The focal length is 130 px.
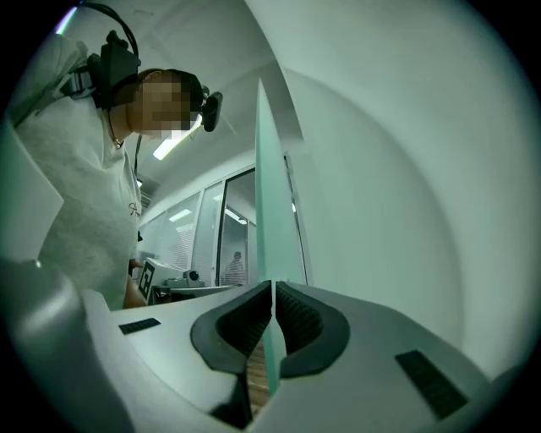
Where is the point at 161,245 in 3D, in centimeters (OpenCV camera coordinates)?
(-198.2, 52.3, 184.3)

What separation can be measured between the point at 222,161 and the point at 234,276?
1645 mm

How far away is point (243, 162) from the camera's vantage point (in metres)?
1.59

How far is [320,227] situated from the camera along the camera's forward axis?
88.9cm

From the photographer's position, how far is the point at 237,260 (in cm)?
109.9

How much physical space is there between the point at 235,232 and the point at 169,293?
1113mm

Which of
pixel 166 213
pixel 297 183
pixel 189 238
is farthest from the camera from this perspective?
pixel 166 213

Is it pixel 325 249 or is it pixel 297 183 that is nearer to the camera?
pixel 325 249

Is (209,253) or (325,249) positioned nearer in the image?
(325,249)

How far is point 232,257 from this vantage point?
3.725ft

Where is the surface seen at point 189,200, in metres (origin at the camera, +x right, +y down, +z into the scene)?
(-1.319, -0.255, 1.851)

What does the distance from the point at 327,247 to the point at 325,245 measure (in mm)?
21

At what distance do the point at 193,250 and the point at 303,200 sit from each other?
1.37 metres

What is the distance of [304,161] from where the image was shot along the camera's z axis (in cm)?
117.9

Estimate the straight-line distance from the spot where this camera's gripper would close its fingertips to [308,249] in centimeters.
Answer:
82.8

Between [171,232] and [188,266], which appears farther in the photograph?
[171,232]

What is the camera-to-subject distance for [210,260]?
1.22 metres

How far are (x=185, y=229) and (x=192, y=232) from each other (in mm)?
214

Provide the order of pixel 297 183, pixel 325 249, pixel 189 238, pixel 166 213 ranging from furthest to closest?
pixel 166 213, pixel 189 238, pixel 297 183, pixel 325 249

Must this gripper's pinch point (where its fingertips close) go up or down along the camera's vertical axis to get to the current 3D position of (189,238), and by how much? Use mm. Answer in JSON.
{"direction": "down", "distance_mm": 241}

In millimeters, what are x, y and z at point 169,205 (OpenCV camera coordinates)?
(-2064, -234, 2180)

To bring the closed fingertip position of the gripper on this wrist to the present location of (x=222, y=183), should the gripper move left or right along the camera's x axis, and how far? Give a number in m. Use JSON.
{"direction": "left", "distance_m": 0.642}

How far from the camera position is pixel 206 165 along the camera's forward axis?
2026 millimetres

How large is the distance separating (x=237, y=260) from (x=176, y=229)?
1.38 meters

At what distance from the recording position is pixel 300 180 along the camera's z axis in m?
1.11

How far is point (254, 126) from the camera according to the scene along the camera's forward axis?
1878mm

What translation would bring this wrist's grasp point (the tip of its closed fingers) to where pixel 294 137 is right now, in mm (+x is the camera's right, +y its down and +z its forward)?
(286, -1005, 1270)
